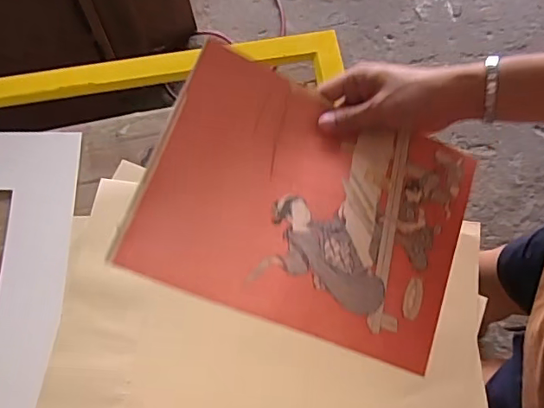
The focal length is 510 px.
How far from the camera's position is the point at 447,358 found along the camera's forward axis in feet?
1.86

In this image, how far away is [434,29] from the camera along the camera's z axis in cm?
160.4

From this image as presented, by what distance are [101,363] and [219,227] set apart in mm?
256

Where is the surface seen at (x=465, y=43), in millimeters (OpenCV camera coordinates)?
(607, -502, 1576)

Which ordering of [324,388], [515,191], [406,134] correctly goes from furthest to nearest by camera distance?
[515,191], [324,388], [406,134]

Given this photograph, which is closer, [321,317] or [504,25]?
[321,317]

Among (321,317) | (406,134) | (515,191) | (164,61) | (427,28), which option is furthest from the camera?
(427,28)

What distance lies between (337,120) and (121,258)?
224 mm

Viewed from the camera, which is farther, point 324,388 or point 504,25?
point 504,25

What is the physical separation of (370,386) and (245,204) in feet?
0.91

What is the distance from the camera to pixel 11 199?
2.112ft

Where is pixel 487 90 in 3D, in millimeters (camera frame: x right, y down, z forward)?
(186, -98, 434)

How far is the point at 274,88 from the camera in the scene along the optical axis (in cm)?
46.5

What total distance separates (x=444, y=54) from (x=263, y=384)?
1.33 m

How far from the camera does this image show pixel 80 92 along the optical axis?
0.68 m

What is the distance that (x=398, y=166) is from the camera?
0.47 metres

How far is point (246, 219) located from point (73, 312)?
0.915 feet

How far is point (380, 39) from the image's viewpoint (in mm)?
1585

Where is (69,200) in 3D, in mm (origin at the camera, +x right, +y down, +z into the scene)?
(-251, -5, 651)

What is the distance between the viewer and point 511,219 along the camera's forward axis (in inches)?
54.97

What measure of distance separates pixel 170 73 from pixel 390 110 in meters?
0.35

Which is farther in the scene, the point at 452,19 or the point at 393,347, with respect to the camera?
the point at 452,19

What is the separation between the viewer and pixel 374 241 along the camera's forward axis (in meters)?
0.45
